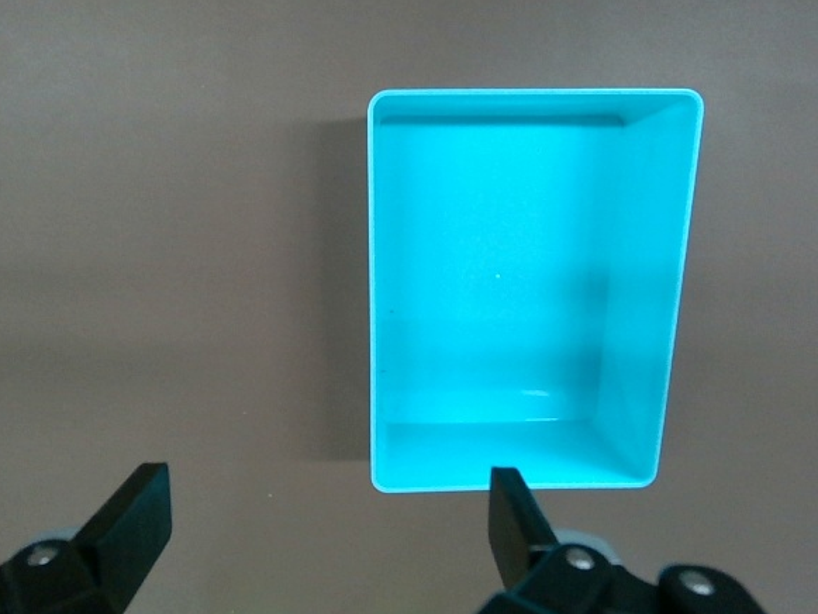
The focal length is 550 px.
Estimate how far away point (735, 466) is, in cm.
55.2
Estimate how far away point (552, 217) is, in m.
0.498
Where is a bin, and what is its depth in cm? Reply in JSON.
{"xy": [387, 295], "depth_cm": 51.2}
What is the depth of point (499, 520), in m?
0.136
